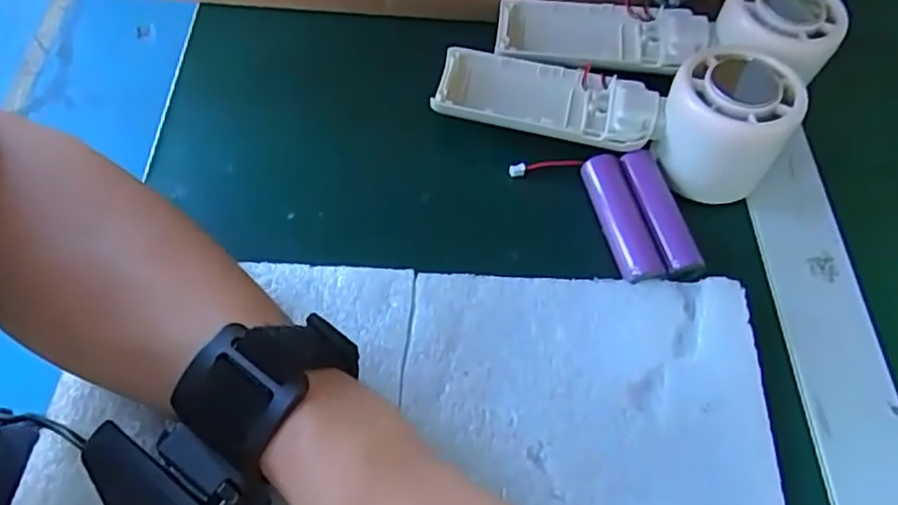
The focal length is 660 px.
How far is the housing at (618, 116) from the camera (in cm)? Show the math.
Edges: (446, 49), (776, 159)
Actual span ≈ 16.9 cm
Span in the image = √((776 − 446)² + (159 − 49)²) = 348 px
Depth = focal length × actual span ÷ span in the image = 660 × 16.9 ÷ 348 = 32.1 cm
